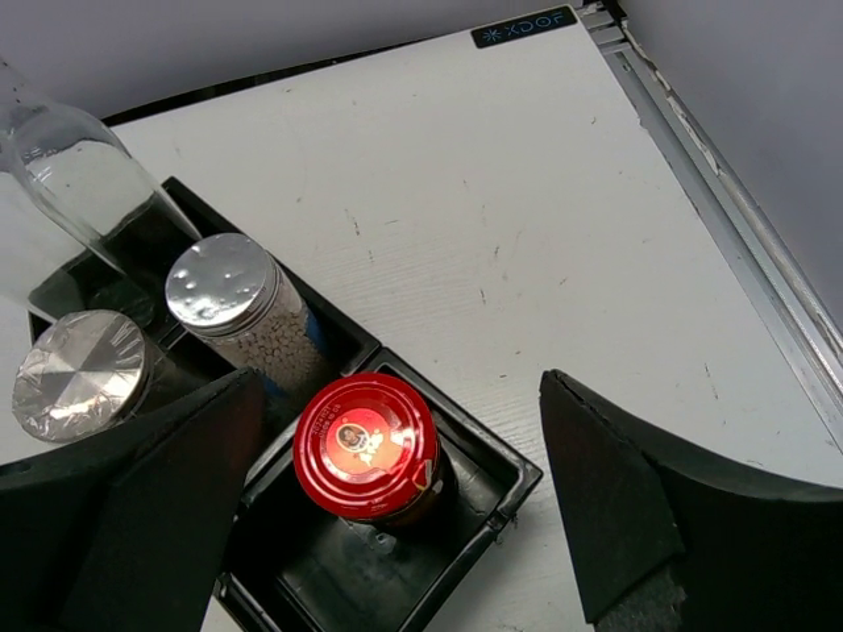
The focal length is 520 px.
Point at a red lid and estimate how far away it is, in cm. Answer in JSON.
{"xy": [366, 444], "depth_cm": 22.9}
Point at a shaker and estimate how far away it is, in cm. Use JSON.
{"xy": [92, 374], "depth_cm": 24.6}
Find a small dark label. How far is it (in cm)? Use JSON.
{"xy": [505, 32], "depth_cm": 55.1}
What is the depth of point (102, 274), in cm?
34.1
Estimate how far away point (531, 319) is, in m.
0.40
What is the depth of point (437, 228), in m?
0.45
